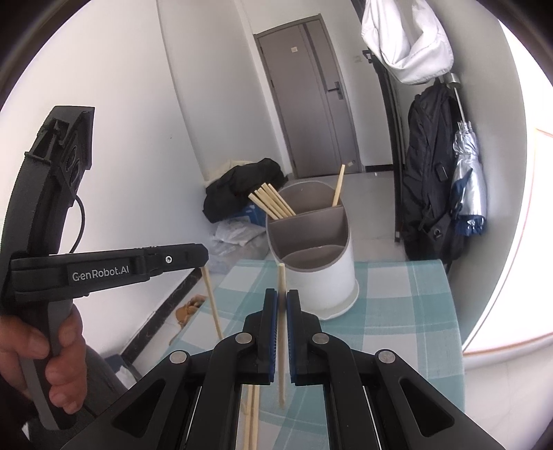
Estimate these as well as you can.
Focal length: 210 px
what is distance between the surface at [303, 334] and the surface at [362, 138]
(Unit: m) 2.46
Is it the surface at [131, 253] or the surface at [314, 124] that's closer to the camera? surface at [131, 253]
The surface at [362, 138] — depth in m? 2.06
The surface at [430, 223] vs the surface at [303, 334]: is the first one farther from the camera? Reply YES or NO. YES
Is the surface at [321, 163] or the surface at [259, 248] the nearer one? surface at [259, 248]
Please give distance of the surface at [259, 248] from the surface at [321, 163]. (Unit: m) 1.66
